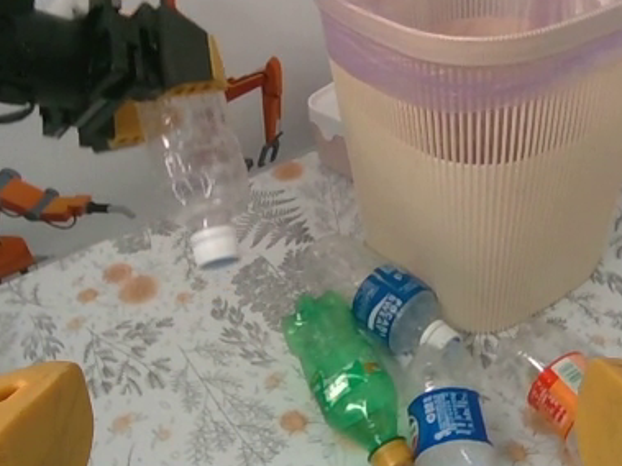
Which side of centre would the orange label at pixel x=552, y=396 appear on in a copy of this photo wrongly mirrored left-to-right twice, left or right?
Right.

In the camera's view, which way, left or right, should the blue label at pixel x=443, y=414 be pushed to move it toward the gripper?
Left.

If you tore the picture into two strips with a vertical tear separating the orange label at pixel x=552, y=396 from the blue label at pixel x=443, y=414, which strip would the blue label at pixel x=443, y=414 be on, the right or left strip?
Left.

